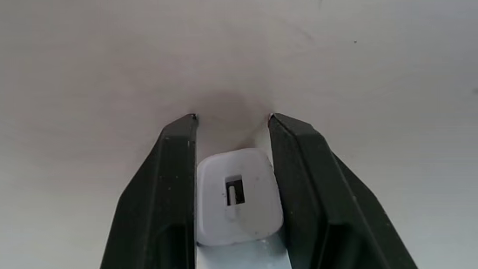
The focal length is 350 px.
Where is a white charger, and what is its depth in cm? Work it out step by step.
Position in the image: (239, 199)
Edge pixels: (227, 152), (242, 241)
Span in the image = √((242 - 227)² + (241 - 152)²) = 90 px
True span ≈ 2.3 cm
Depth = focal length · true span / span in the image = 350 · 2.3 / 90 = 8.9 cm
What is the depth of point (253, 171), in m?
0.088
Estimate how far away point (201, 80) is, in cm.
9.7
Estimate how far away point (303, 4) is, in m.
0.088
